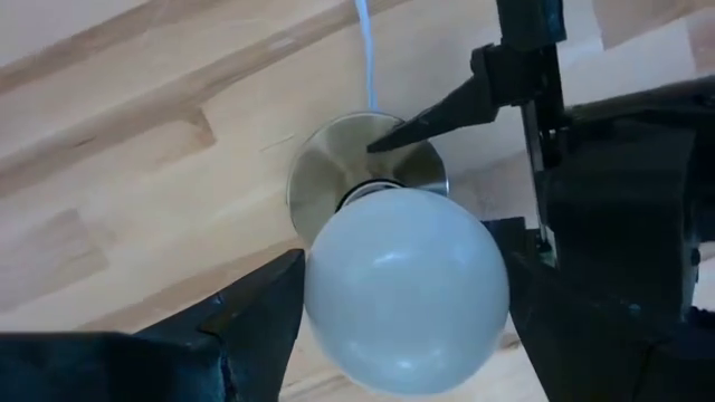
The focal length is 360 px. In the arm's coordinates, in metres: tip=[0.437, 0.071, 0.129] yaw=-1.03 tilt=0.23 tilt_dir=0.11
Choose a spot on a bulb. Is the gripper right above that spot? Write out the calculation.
Bulb: pixel (408, 285)
Spot straight below the gripper: (394, 267)
Gap right in the picture: about 0.000 m
Gap up in the picture: about 0.001 m
Picture right, in the arm's axes = (cos(yaw), sin(yaw)) = (cos(-1.03), sin(-1.03)) = (0.515, -0.857)
Picture up, in the arm's axes = (-sin(yaw), cos(yaw)) = (0.857, 0.515)
Move = gap right * picture right + gap up * picture up = 0.000 * (0.515, -0.857) + 0.001 * (0.857, 0.515) = (0.001, 0.001) m
New position = tip + move = (0.437, 0.071) + (0.001, 0.001) = (0.438, 0.072) m
Length of the move = sqrt(0.001^2 + 0.001^2) = 0.001 m
Lined up (within 0.02 m)? 0.001 < 0.02, so yes
